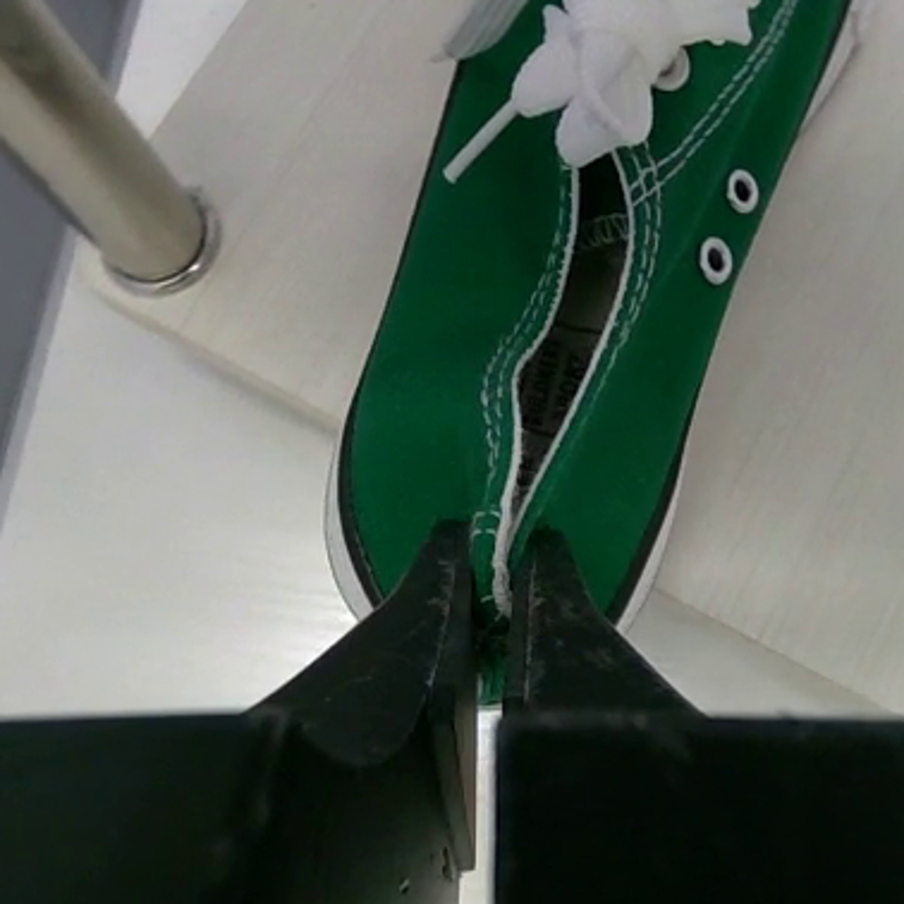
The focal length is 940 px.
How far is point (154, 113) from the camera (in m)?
0.319
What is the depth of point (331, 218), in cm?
23.7
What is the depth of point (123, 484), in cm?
28.7
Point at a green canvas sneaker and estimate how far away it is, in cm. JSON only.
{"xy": [663, 20], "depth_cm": 15.6}
